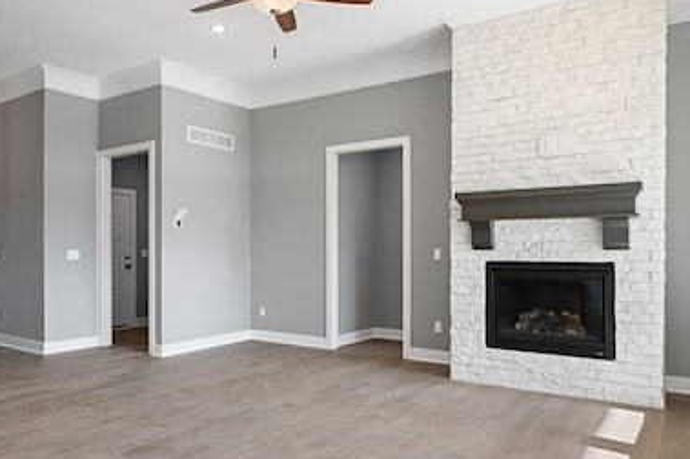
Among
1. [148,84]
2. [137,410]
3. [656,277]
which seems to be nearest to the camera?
[137,410]

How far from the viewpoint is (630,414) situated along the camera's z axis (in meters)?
4.50

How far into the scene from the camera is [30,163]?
247 inches

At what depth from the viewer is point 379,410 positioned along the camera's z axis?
4.30 meters

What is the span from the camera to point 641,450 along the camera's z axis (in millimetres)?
3720

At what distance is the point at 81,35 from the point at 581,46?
450 cm

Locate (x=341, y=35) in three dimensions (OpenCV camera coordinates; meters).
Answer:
(-0.07, -1.91, 5.64)

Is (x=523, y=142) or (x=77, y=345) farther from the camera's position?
(x=77, y=345)

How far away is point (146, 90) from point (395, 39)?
2.85 meters

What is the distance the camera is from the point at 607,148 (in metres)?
4.88

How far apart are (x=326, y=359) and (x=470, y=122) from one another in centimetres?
285

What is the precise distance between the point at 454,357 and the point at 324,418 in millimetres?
1778

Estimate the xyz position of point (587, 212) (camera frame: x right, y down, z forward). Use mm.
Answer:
(1875, -133, 4848)

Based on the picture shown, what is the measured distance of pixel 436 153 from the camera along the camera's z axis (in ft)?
20.4

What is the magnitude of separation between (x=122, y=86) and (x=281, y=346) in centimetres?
371

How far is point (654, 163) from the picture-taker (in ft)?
15.6

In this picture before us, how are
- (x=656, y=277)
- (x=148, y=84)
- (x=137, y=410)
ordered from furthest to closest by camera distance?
1. (x=148, y=84)
2. (x=656, y=277)
3. (x=137, y=410)

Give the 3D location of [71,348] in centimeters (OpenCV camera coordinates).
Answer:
(-326, 143, 624)

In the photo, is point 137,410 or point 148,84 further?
point 148,84

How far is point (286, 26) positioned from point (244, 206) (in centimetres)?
358

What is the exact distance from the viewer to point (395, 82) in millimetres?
6514

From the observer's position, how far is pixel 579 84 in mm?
4970

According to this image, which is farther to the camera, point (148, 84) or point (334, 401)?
point (148, 84)
